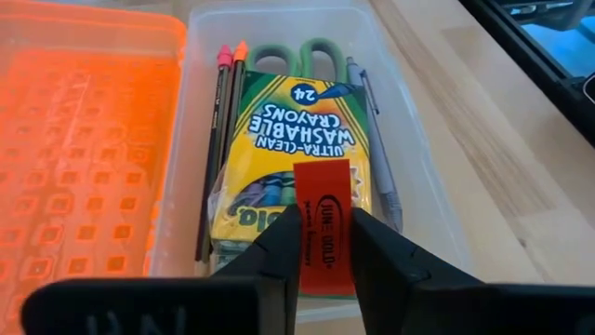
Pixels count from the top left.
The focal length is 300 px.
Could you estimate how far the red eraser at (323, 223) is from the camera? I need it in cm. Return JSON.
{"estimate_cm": 10.3}
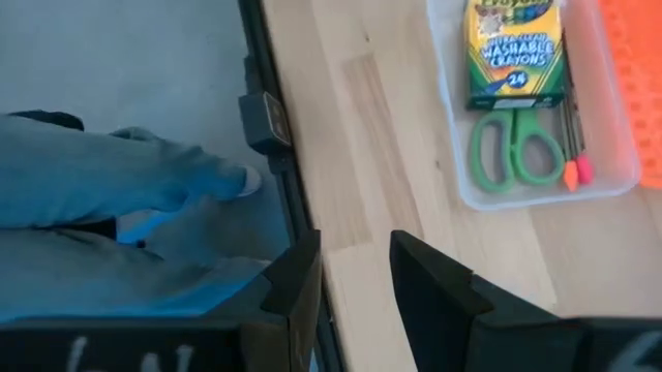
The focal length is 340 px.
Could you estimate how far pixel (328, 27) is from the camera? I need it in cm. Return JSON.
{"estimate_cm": 34.8}
